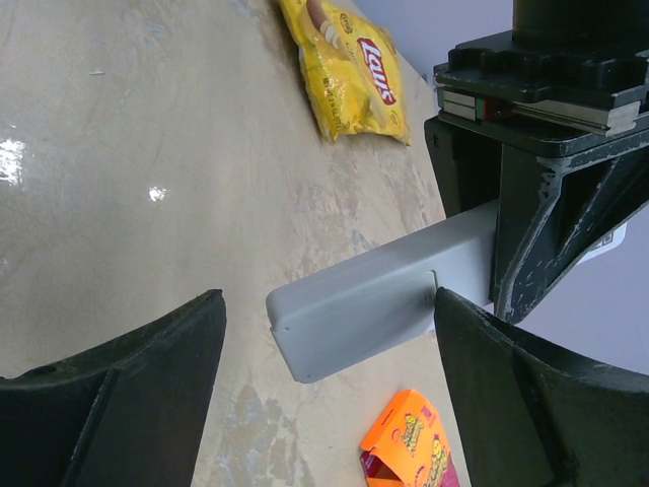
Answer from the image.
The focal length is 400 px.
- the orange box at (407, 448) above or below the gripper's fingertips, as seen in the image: below
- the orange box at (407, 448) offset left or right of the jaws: right 7.3 cm
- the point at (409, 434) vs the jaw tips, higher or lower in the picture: lower
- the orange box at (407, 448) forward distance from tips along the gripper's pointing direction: 1.5 cm
